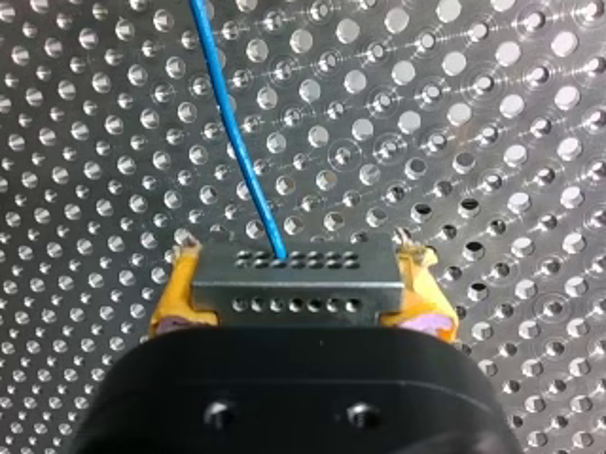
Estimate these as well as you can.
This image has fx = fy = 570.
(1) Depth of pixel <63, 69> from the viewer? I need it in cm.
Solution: 27.9
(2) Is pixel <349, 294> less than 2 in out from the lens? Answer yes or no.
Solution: No.
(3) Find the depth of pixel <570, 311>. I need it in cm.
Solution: 24.9
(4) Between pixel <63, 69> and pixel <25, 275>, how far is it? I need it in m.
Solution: 0.124
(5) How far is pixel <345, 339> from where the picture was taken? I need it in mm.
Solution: 86
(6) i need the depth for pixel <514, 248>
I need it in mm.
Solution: 247
